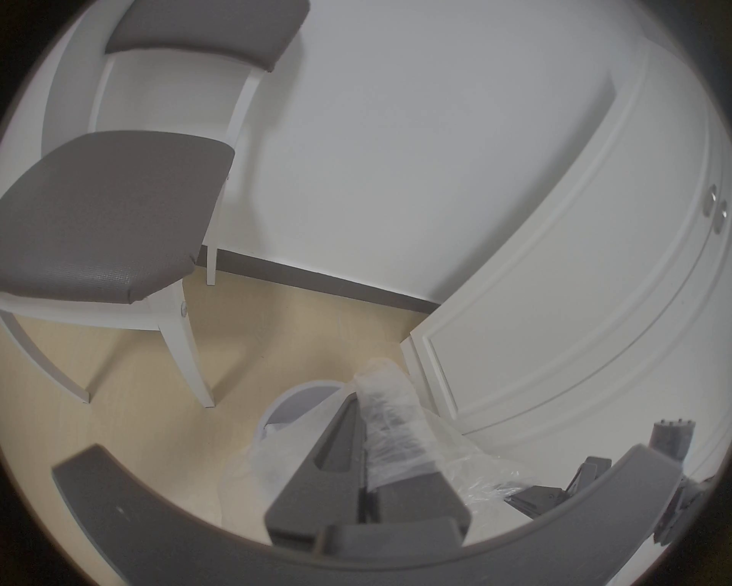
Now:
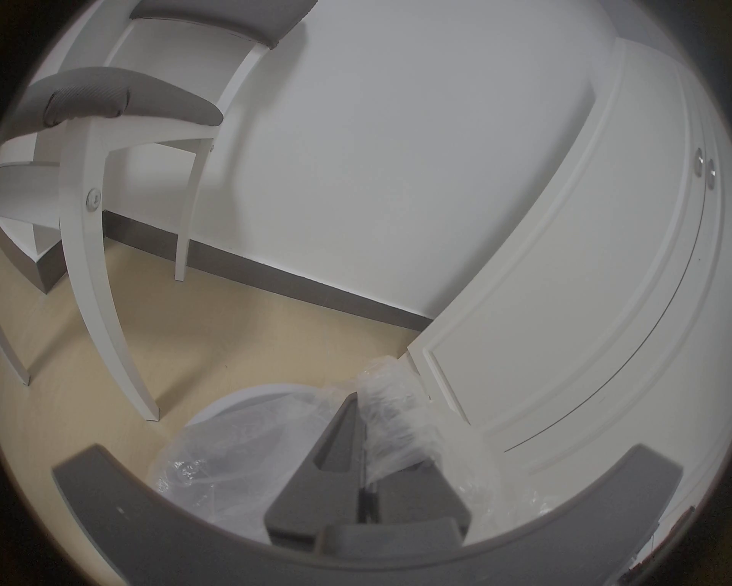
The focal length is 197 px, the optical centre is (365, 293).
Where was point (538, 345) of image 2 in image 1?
[516, 346]
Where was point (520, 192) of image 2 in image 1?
[527, 189]
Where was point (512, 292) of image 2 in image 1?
[501, 297]
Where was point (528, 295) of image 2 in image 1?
[514, 302]
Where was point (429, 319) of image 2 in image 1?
[433, 304]
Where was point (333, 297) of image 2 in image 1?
[346, 287]
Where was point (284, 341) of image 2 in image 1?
[307, 331]
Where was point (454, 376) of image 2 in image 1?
[447, 362]
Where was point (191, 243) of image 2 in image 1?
[219, 251]
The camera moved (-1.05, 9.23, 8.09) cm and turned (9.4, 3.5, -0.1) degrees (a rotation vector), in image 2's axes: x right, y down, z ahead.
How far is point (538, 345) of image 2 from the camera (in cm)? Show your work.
In image 1: (516, 346)
Lens distortion: too large to triangulate
Depth by eye: about 32.3 cm
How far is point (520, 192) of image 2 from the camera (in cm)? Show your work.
In image 1: (527, 189)
Lens distortion: too large to triangulate
Depth by eye: about 59.2 cm
